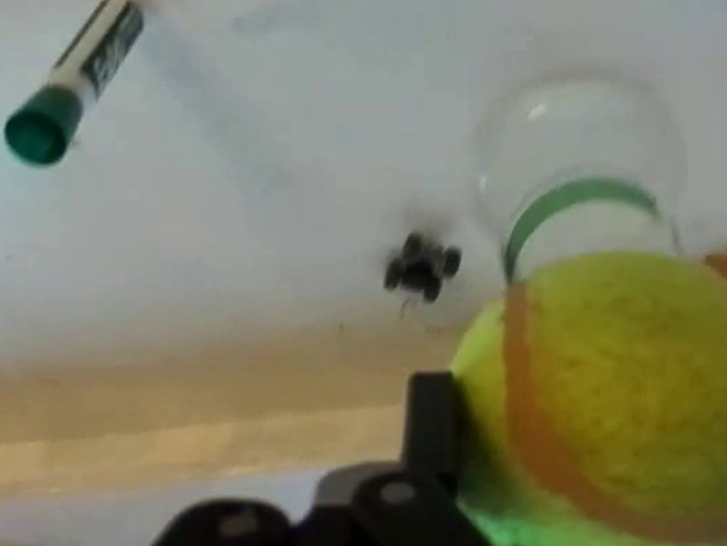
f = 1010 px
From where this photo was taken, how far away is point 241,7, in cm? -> Roughly 40.2 centimeters.
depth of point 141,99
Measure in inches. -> Somewhere near 16.8 inches.
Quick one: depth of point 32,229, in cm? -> 46.5 centimeters.
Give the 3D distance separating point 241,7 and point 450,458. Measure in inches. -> Around 11.9 inches.
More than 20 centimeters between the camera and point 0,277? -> Yep
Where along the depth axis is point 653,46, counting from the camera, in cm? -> Approximately 40.3 centimeters.
